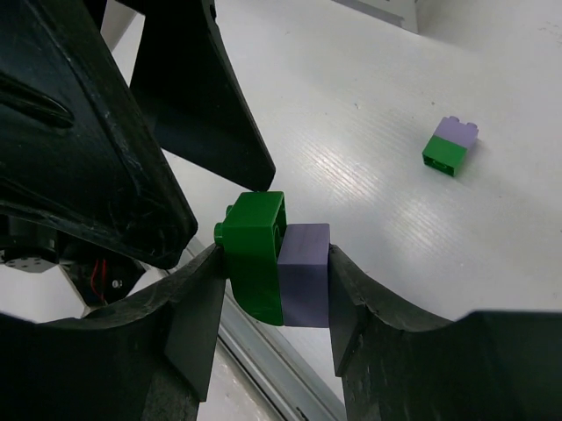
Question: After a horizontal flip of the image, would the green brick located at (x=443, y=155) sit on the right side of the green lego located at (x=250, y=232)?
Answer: no

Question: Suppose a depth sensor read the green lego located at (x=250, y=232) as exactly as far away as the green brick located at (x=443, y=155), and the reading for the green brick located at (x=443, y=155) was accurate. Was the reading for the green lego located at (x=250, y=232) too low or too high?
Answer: too high

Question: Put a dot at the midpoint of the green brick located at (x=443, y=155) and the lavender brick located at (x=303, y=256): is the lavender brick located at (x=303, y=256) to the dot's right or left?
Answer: left

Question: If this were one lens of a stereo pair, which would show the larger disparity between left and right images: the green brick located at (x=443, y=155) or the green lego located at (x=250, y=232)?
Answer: the green lego

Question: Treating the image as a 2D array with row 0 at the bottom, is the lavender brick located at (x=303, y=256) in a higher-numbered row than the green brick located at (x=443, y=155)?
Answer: no

